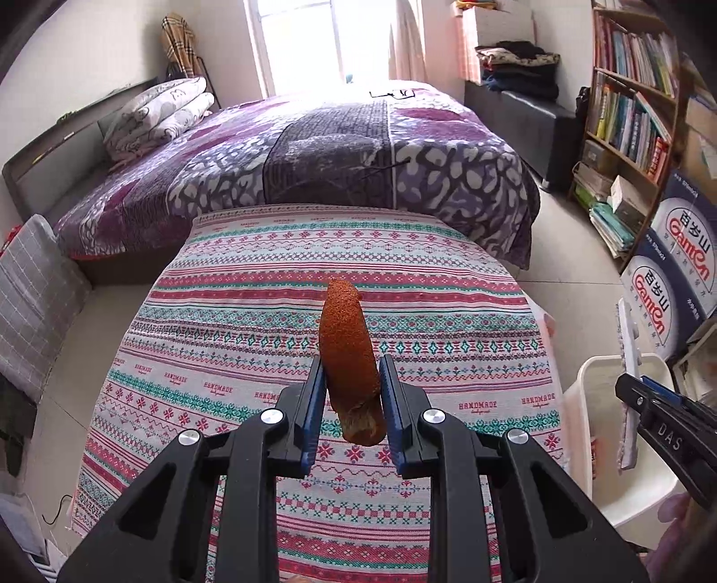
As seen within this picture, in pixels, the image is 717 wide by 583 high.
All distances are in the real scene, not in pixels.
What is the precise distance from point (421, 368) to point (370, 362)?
0.599 ft

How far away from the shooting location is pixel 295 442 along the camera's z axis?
0.07 m

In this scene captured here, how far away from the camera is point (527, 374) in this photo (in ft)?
0.81

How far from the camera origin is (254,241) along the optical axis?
0.44 m

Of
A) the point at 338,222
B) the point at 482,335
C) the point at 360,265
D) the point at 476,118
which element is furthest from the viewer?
the point at 476,118

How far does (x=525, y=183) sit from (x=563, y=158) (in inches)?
28.17

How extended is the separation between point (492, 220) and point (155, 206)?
2.589ft

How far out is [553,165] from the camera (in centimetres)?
85.3

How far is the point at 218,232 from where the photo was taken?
484 mm

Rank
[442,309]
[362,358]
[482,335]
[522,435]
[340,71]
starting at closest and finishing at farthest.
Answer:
[522,435]
[362,358]
[482,335]
[442,309]
[340,71]

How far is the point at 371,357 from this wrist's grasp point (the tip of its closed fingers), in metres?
0.02

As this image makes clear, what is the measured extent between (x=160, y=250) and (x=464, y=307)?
78.2 cm

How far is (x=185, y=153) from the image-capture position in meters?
0.72

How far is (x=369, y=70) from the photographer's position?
1807 mm

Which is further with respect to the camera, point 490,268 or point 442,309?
point 490,268

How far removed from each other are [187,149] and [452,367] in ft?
3.55

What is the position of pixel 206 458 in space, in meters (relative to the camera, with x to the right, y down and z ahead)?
(-0.040, 0.044, 0.059)

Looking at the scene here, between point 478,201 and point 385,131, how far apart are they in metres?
0.26

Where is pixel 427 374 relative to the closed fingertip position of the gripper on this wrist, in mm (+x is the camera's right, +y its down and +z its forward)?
(76, 44, 139)

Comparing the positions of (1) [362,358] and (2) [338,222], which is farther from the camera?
(2) [338,222]

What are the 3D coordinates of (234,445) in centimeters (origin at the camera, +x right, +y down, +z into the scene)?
(-3.2, 4.0, 6.2)

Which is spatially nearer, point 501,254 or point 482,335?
point 482,335

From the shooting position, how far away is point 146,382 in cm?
28.2

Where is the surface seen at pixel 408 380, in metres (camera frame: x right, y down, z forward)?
(0.055, 0.084, 0.268)

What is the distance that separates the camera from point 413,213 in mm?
472

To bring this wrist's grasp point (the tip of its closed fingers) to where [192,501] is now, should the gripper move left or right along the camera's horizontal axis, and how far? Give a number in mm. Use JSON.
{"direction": "left", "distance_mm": 37}

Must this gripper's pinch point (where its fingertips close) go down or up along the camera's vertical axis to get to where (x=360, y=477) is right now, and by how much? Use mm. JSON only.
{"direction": "down", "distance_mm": 126}
